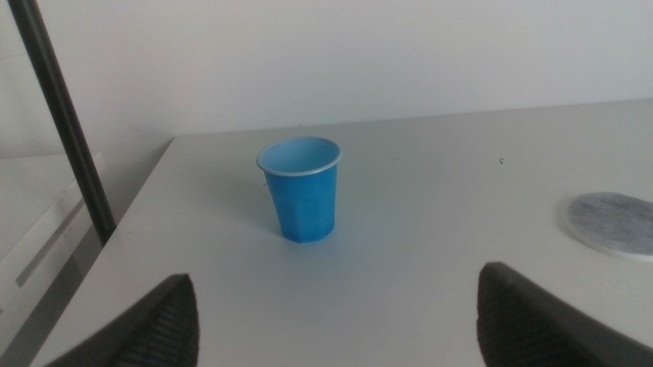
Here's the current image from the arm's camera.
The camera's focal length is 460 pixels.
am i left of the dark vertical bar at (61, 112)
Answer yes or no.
No.
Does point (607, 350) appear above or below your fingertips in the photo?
Below.
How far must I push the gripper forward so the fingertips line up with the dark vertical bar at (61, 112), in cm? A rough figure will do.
31
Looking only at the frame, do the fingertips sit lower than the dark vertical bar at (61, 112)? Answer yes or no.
Yes.
